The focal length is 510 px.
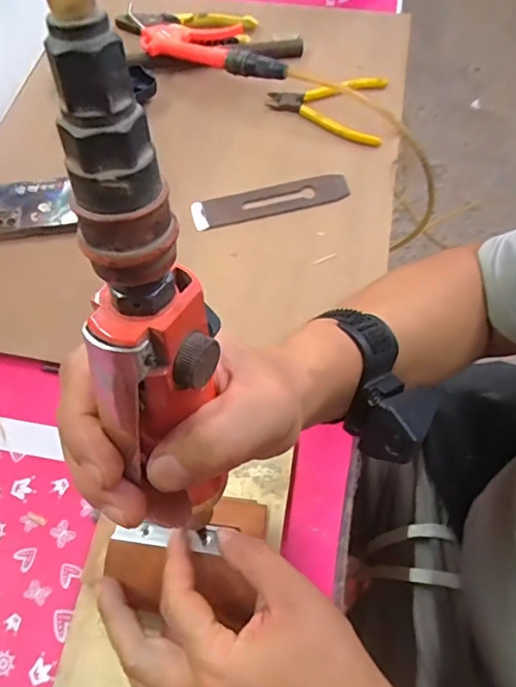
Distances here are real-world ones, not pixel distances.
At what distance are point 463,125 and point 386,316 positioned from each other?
1271mm

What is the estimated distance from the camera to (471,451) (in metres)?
0.485

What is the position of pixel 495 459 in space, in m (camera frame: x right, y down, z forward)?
(0.220, 0.107, 0.472)

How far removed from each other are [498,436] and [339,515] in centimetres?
17.9

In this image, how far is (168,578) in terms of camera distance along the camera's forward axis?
0.292 m

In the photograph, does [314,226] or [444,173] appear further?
[444,173]

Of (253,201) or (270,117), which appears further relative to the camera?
(270,117)

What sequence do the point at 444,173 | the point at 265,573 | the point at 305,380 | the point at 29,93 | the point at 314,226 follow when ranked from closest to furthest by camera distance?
the point at 305,380 < the point at 265,573 < the point at 314,226 < the point at 29,93 < the point at 444,173

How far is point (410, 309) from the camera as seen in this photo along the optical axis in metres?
0.355

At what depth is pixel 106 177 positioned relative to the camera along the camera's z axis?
0.118 m

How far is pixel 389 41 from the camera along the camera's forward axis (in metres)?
0.665

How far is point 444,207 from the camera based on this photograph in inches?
49.47

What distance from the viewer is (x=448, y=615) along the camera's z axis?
0.443 meters

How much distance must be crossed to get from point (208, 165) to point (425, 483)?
0.418m

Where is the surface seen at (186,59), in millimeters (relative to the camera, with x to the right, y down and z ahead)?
(-87, -346, 613)

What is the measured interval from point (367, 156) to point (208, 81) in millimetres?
220

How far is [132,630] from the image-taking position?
0.958 feet

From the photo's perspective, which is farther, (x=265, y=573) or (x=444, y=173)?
(x=444, y=173)

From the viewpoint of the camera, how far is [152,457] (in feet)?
0.618

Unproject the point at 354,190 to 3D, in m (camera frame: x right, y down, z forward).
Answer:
(0.105, -0.166, 0.551)

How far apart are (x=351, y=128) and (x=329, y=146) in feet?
0.107

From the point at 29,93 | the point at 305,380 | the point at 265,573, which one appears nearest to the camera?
the point at 305,380

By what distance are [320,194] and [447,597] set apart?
0.412 meters
